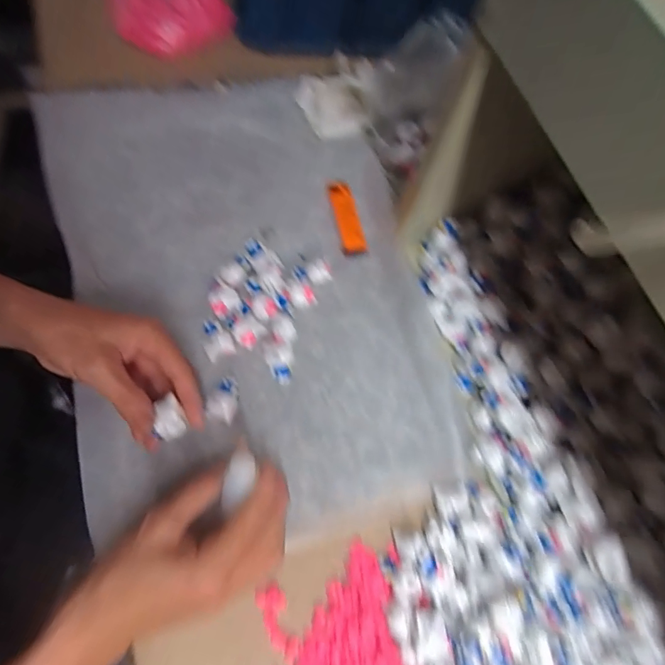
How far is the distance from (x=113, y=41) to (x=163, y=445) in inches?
17.61

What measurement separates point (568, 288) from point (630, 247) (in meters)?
0.200

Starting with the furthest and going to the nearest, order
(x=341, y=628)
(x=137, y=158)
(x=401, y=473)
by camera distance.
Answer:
(x=137, y=158) > (x=401, y=473) > (x=341, y=628)

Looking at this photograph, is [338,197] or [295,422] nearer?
[295,422]

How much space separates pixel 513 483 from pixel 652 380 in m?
0.127

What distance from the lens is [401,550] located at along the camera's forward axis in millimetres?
320

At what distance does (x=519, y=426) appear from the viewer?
0.334 m

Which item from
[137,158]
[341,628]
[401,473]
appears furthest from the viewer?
[137,158]

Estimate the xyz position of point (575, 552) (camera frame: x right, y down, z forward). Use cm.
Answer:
(17.2, 15.6, 30.2)

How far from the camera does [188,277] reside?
386mm

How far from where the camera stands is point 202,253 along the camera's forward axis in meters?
0.393

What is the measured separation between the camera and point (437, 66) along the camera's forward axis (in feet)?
1.297

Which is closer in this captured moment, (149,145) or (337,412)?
(337,412)

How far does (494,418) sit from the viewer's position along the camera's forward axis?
34.5 cm

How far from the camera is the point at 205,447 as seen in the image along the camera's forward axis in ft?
1.107

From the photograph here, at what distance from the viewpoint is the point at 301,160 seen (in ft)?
1.479

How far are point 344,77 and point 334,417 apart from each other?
37.3 centimetres

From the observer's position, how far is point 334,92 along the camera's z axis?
462mm

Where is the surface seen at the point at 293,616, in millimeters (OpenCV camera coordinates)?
(-28, 201, 303)

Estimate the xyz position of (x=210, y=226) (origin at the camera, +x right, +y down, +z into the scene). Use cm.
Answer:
(-11.5, -10.0, 40.5)

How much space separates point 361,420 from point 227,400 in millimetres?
113

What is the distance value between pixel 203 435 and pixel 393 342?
0.598ft

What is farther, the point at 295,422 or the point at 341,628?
the point at 295,422
